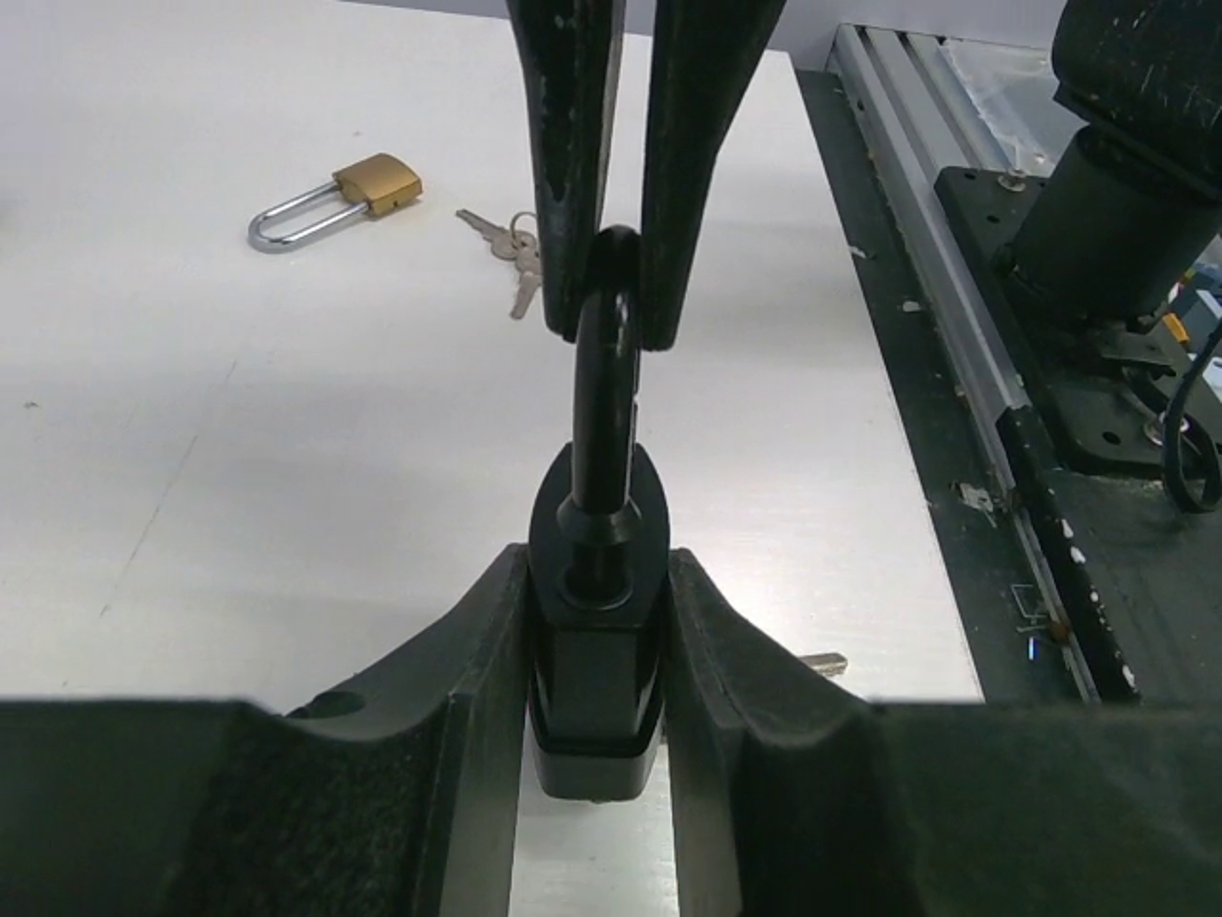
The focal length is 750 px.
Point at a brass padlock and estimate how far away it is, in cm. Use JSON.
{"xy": [375, 182], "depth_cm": 31.8}
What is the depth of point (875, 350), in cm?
29.7
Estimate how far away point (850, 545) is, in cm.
23.3
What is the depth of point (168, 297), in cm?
27.5
